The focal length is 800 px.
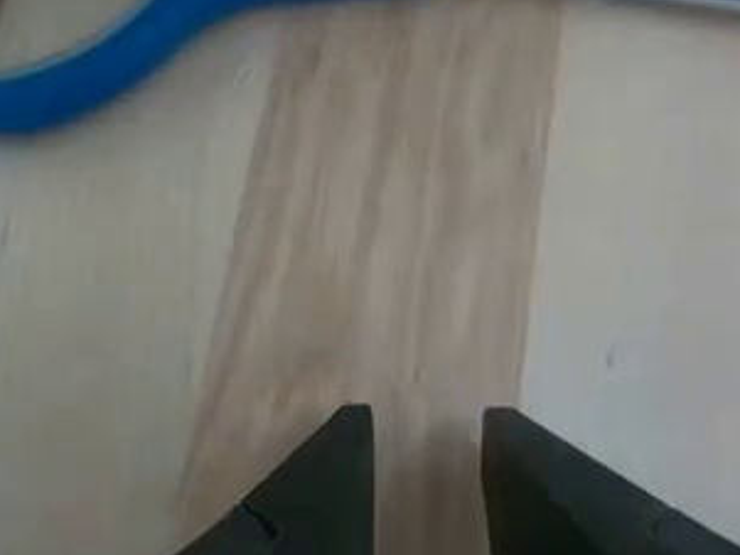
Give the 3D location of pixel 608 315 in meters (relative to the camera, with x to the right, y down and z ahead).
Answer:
(0.037, 0.006, 0.126)

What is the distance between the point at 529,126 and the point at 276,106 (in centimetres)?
4.2

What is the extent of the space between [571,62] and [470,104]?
0.02 metres

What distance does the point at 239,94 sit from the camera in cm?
12.9

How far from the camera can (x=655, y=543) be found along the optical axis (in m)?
0.07

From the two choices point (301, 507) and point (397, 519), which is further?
point (397, 519)

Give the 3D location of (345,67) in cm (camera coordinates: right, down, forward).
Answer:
(-0.4, -3.5, 13.3)

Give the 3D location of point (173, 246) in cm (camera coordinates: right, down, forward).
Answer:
(-3.0, -0.5, 12.0)

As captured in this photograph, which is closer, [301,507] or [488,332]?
[301,507]

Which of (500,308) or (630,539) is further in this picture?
(500,308)

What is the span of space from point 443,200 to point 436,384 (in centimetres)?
3.0

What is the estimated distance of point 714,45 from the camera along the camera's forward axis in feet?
0.47

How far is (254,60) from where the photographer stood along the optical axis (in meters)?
0.13

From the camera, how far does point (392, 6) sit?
0.450 ft

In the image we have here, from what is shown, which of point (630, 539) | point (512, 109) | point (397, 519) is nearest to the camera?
point (630, 539)

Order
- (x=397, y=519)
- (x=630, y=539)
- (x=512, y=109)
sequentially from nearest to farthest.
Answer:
(x=630, y=539)
(x=397, y=519)
(x=512, y=109)

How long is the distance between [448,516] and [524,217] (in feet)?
0.16

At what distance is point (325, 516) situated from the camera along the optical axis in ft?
0.24

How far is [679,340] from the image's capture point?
0.416ft

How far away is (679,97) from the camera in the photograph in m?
0.14

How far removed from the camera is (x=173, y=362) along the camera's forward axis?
115 mm

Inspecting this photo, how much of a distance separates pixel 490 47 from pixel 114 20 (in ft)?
0.20

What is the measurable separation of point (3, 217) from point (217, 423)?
0.04 metres
